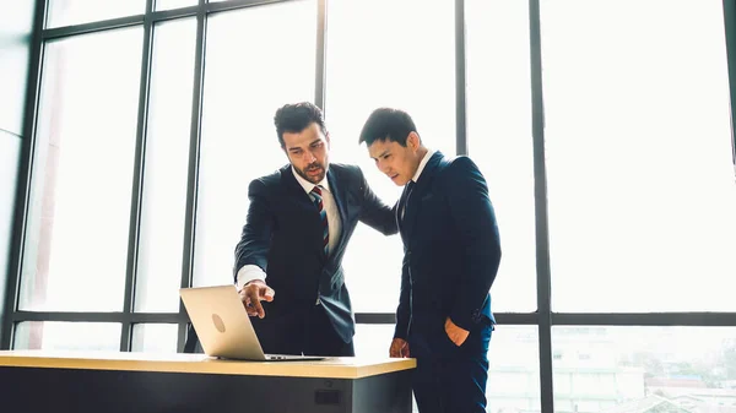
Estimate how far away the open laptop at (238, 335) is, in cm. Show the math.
Endpoints: (179, 291), (323, 358)
True size ≈ 40.4 cm
Size in pixels = √((323 − 179)² + (358 − 291)²) = 159 px
Focal length ≈ 680 px
Distance = focal length × true size / size in pixels = 680 × 40.4 / 159 = 172.8 cm
